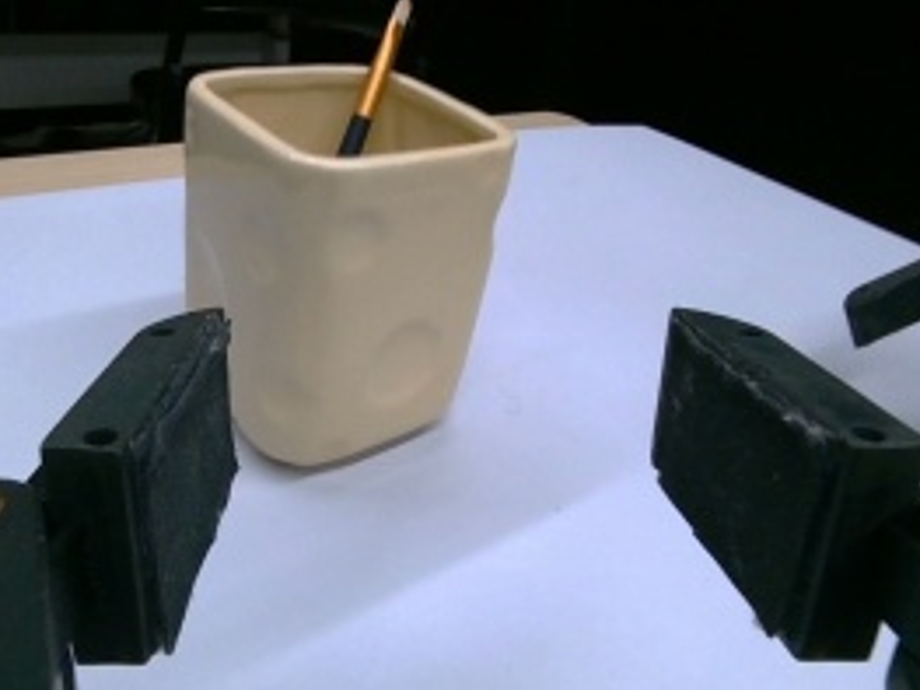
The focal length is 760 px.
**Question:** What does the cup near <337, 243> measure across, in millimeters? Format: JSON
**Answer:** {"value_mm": 98}

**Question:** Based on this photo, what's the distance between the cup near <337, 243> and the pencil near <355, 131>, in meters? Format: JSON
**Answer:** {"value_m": 0.075}

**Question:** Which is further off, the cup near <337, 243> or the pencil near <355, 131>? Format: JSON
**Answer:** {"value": "pencil"}

